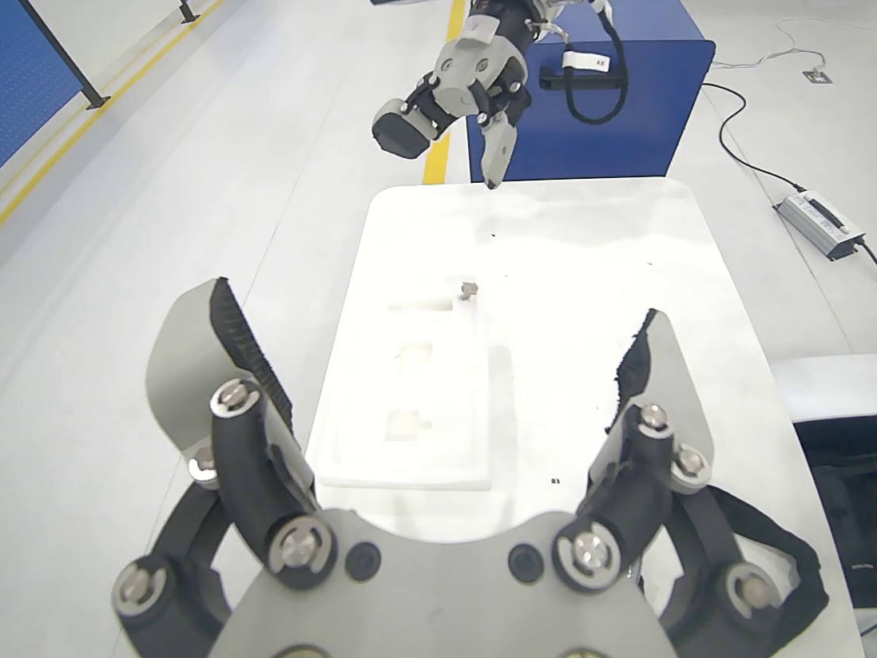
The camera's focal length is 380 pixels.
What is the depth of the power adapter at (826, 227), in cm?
126.1
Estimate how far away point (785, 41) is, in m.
2.112
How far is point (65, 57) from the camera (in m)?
2.279
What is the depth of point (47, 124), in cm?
236.2
